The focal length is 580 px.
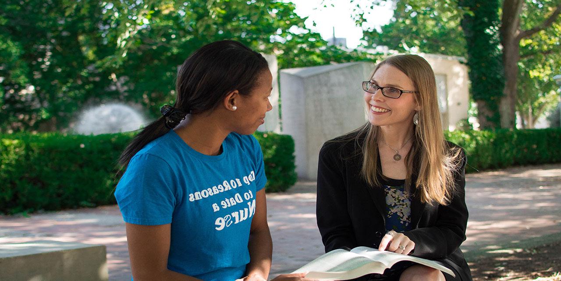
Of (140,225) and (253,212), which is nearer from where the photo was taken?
(140,225)

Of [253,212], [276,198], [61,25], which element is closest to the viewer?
[253,212]

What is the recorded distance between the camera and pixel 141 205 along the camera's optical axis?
6.73ft

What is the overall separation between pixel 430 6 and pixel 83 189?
715 cm

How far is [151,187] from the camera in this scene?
6.86 feet

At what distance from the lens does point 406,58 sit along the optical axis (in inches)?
119

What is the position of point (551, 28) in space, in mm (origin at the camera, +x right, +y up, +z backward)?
(10173, 4209, -21672)

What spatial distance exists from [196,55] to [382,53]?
20.3 metres

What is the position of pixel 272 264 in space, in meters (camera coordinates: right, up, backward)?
(-0.08, -1.26, -5.86)

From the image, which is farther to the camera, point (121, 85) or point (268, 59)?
point (121, 85)

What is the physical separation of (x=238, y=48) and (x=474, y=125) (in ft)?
153

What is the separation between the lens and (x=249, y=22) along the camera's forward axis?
61.2ft

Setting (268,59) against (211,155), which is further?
(268,59)

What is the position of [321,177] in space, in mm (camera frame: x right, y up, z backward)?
(221, -200, -3107)

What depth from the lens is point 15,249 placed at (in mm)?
3678

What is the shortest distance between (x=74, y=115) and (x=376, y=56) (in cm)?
1116

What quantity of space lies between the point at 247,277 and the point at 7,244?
89.3 inches

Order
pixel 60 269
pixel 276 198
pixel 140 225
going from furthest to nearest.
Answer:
pixel 276 198, pixel 60 269, pixel 140 225

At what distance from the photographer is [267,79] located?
2375 millimetres

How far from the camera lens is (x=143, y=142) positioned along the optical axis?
2.31 metres

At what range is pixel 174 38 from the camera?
65.3 ft

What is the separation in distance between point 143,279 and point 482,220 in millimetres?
7247

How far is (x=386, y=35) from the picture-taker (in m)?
28.1
